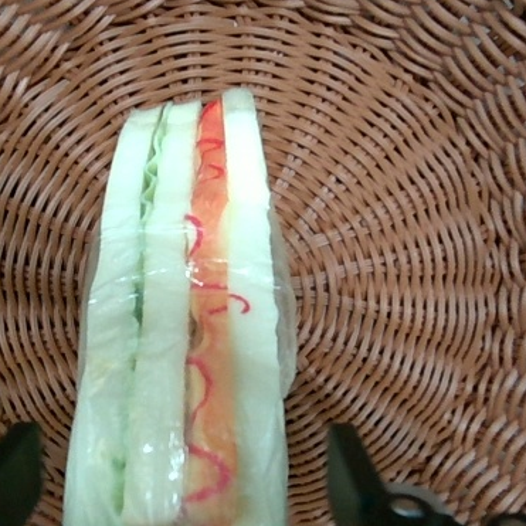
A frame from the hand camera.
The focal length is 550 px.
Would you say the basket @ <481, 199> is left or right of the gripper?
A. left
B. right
B. right
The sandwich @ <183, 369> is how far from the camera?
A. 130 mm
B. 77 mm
A. 130 mm
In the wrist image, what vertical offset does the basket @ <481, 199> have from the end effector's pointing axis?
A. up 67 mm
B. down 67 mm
A. up 67 mm
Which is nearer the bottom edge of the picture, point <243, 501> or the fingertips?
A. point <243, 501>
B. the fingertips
A. point <243, 501>
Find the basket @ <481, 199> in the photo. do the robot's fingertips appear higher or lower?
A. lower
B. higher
A. lower
